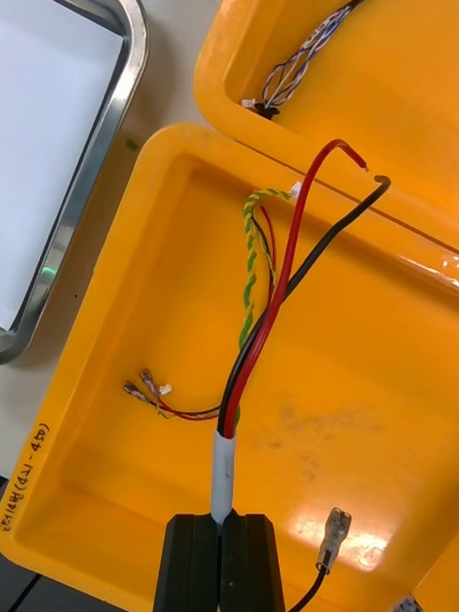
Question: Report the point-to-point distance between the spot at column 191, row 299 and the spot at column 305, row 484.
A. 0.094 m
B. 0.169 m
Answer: B

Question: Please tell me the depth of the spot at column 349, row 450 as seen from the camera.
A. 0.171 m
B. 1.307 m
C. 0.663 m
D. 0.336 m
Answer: D

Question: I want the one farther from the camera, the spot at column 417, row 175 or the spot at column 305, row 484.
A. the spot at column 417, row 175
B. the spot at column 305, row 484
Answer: B

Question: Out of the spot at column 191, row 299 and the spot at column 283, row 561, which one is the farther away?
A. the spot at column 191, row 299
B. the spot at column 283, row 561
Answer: B

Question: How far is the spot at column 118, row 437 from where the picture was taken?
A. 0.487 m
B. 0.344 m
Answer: B

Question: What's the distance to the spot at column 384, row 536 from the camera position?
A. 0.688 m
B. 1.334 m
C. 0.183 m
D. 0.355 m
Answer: D

